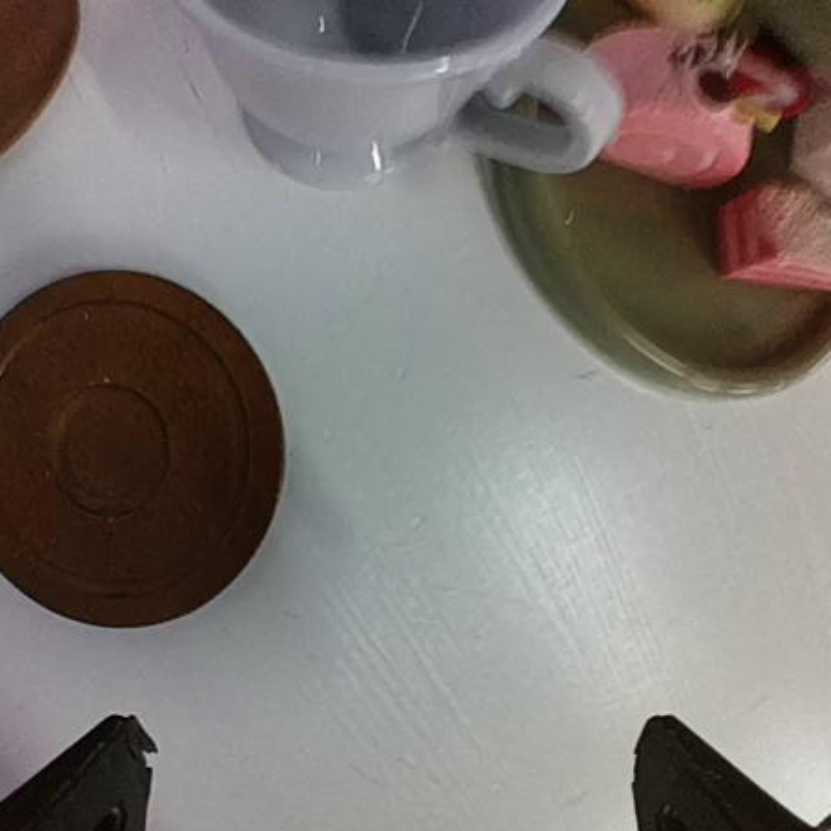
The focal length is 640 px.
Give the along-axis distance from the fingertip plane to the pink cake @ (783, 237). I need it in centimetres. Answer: About 11.9 centimetres.
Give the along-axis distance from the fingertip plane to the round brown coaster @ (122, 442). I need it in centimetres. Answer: About 9.6 centimetres.
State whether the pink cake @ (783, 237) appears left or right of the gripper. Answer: Right.
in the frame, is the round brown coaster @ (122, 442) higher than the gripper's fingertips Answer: Yes.
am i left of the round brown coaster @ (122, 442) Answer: No.
